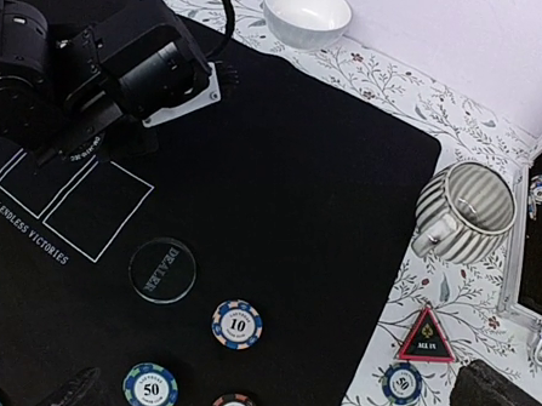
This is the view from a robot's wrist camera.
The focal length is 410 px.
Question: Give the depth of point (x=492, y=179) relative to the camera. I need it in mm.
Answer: About 383 millimeters

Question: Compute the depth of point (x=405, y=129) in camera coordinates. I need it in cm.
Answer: About 48.8 centimeters

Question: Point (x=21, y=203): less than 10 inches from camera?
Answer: No

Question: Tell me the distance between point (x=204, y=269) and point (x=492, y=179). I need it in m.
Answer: About 0.299 meters

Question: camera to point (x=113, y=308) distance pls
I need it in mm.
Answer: About 333 millimeters

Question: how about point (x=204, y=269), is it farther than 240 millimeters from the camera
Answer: Yes

